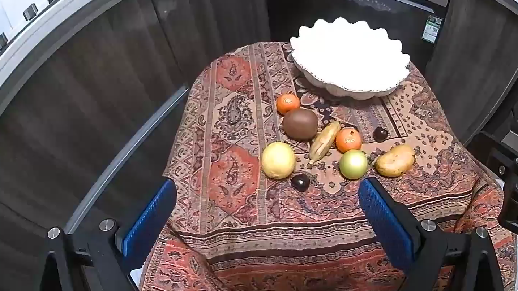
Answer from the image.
Operator: Making a two-panel strip of the yellow round fruit at [279, 160] and the small dark round fruit at [379, 134] arranged as they are in the photo, which panel goes on the left, the yellow round fruit at [279, 160] or the small dark round fruit at [379, 134]?
A: the small dark round fruit
B: the yellow round fruit
Robot: B
Operator: Which horizontal direction in the camera image points from the yellow round fruit at [279, 160] toward the small dark round fruit at [379, 134]: left or right?
A: left
B: right
Robot: B
